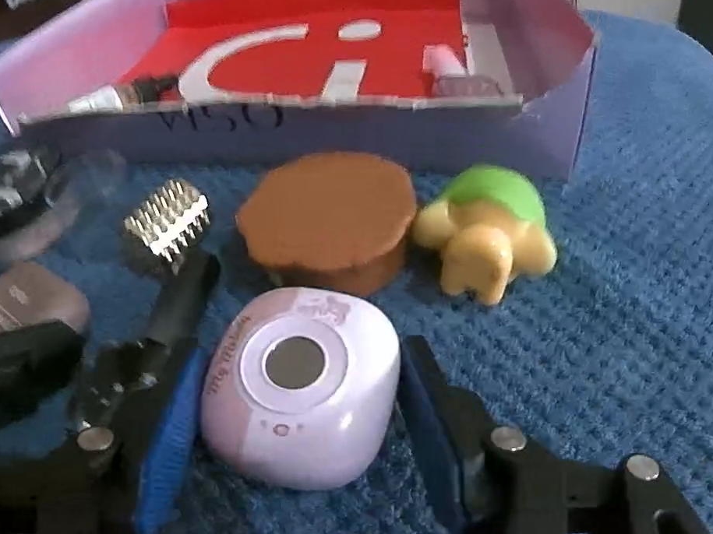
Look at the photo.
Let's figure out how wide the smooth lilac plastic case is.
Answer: Around 0.045m.
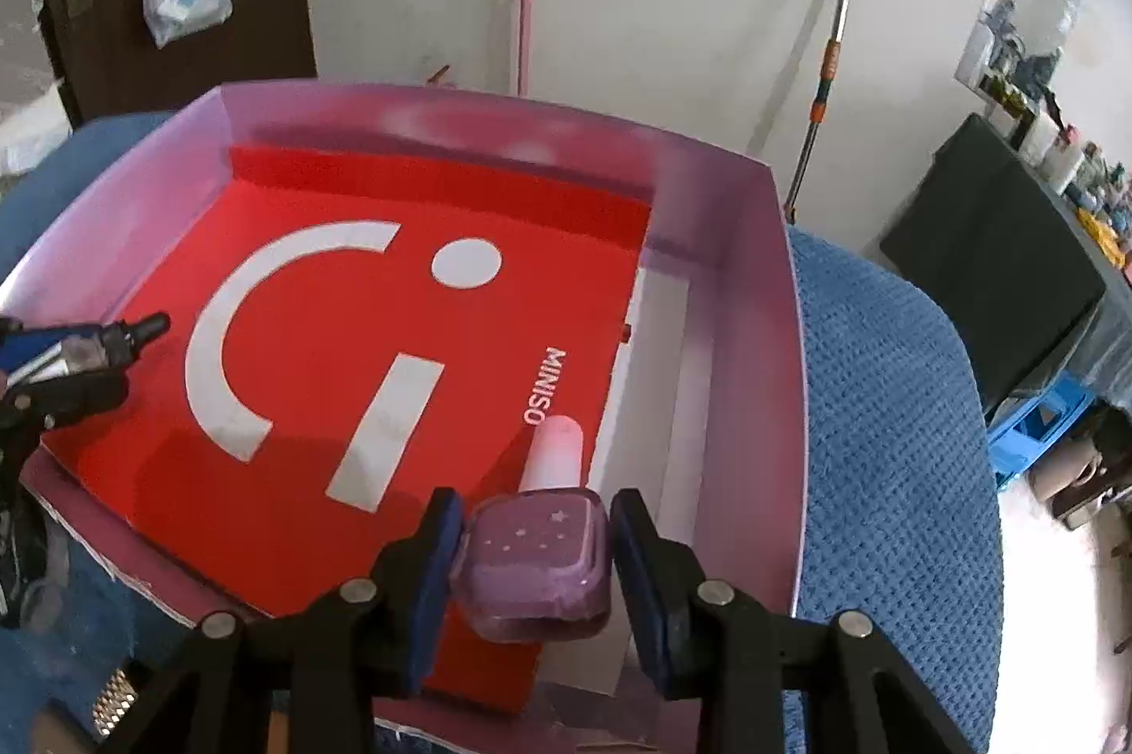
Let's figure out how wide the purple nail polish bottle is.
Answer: Around 0.032m.
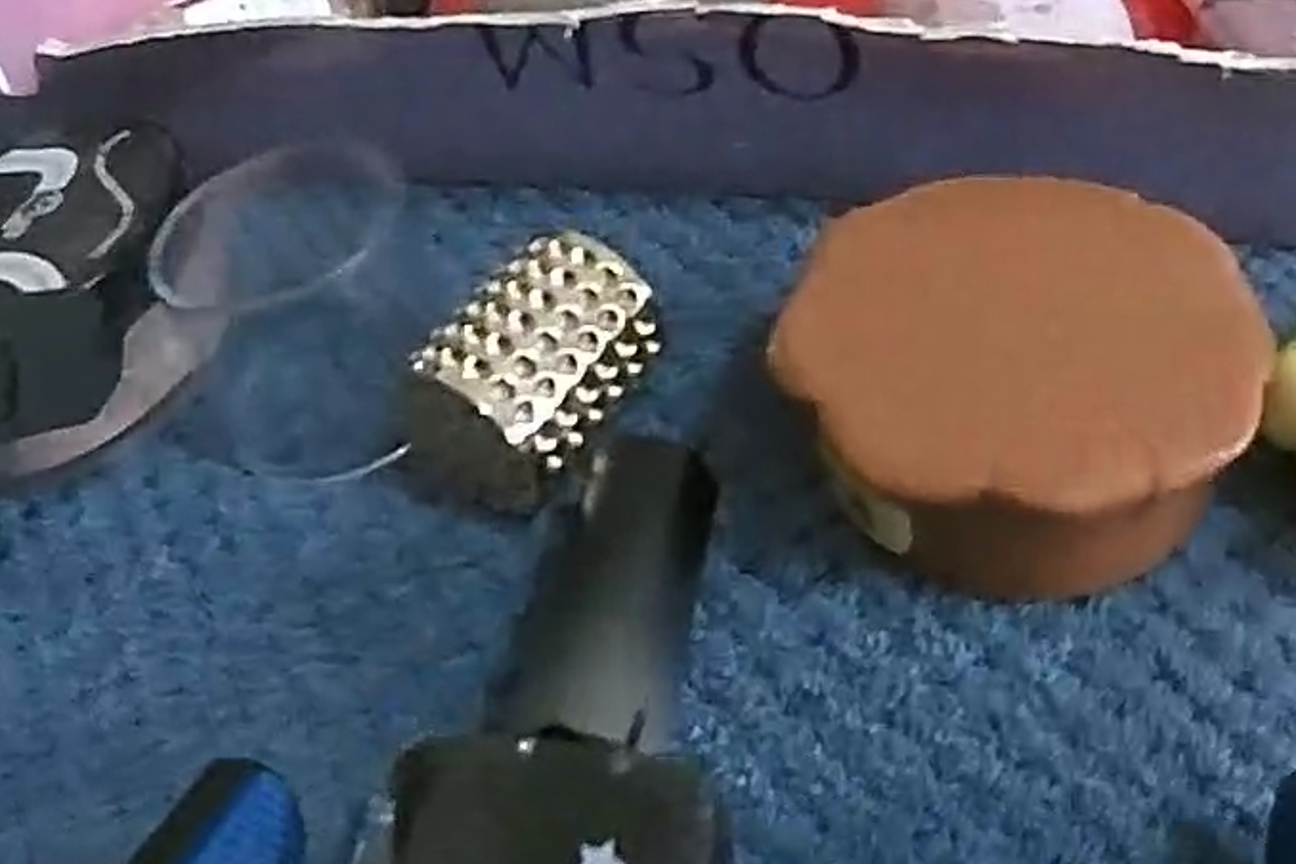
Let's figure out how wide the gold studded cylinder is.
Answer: Around 0.024m.
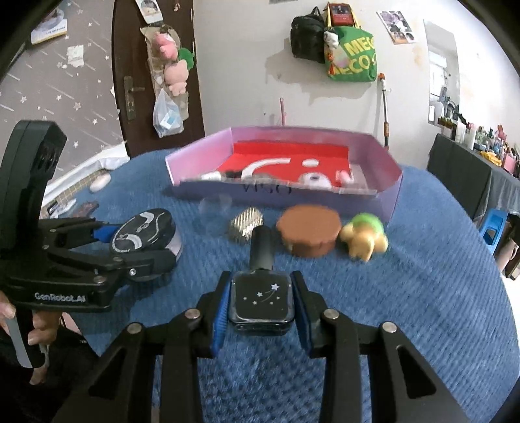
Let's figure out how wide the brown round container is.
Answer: Around 0.056m.
